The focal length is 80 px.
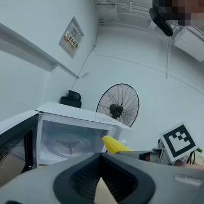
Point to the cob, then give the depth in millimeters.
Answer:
[114, 144], 232 millimeters

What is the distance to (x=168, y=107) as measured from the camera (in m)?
1.495

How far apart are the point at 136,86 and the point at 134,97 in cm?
54.7

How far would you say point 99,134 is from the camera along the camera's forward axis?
0.430 metres

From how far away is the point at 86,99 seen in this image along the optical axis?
173.4 centimetres

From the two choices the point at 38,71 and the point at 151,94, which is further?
the point at 151,94

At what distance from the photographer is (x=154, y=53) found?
1.601 m

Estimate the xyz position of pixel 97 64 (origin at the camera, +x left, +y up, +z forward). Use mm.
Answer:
(85, 829, 1768)

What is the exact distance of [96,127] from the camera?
337 mm

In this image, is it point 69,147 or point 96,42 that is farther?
point 96,42

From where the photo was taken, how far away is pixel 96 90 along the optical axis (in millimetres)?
1719

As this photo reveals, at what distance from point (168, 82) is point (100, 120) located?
1889 millimetres

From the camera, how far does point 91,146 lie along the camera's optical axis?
0.459 m

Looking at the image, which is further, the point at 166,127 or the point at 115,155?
the point at 166,127

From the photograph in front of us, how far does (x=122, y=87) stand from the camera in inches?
43.37

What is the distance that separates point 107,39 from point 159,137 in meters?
2.478

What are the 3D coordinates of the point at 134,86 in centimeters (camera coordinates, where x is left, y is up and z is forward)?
(-64.3, 32.2, 162.2)

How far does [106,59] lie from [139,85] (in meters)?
0.890
